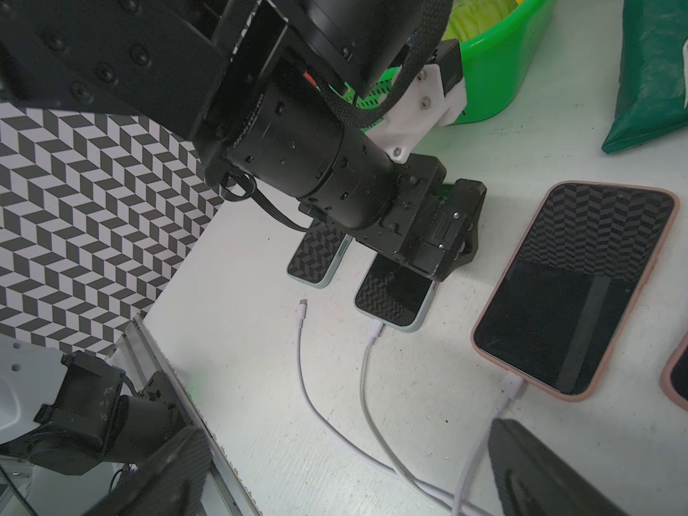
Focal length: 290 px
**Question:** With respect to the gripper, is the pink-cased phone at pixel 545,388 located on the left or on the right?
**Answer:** right

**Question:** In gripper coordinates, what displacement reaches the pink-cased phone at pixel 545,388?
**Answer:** right 140 millimeters / down 56 millimeters / forward 68 millimeters

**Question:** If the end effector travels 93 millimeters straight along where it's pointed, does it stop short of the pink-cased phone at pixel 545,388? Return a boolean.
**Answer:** false

